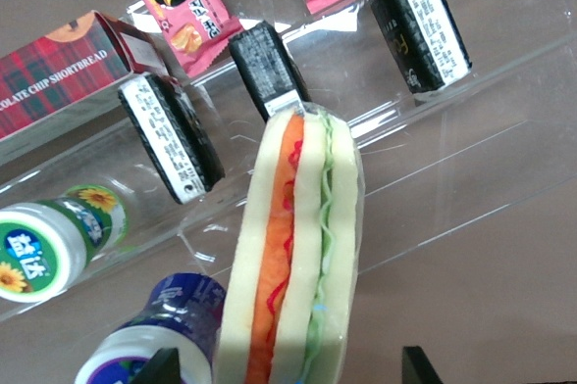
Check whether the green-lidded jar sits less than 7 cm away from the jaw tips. no
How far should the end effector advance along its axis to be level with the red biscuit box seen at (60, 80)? 9.8 cm
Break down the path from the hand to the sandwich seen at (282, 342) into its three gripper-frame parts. left: 0.5 cm, then up: 0.6 cm, then back: 0.5 cm
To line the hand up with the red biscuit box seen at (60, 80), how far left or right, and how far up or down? left: 15.4 cm, then up: 13.0 cm
